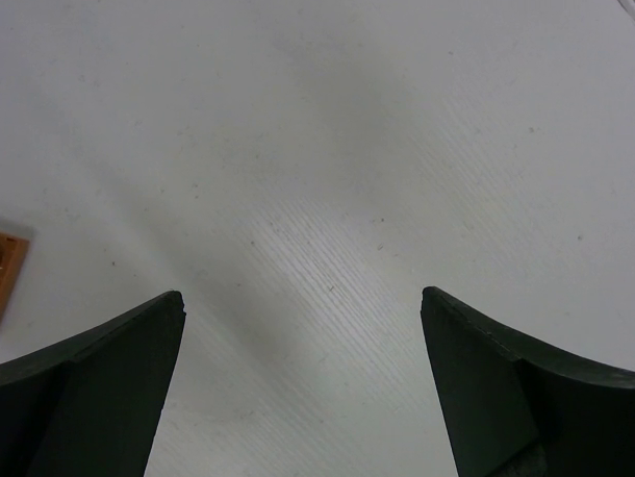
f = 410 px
the point at column 399, row 249 depth from viewpoint:
0.287 m
depth reading for the point at column 160, row 174:
0.256 m
Distance (the point at column 160, row 174, the point at column 195, row 346):
0.109 m
camera depth of the point at column 128, row 23:
0.260 m
